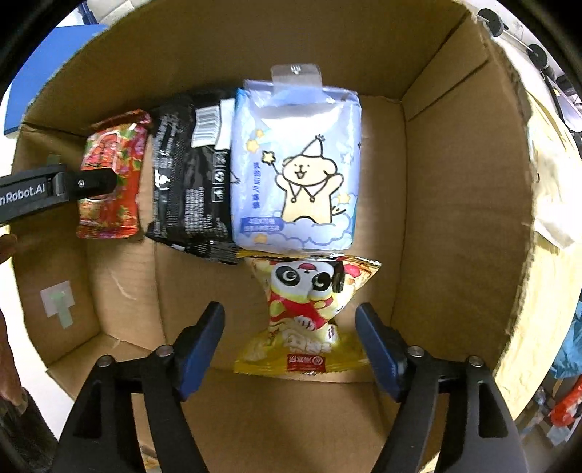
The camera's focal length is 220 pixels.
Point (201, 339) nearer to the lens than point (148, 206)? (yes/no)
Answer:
Yes.
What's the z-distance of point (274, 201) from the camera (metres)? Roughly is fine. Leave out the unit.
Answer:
0.13
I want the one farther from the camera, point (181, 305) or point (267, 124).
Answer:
point (181, 305)
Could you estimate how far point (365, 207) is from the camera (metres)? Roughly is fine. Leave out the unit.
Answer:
0.14
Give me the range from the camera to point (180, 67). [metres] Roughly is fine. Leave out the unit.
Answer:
0.09
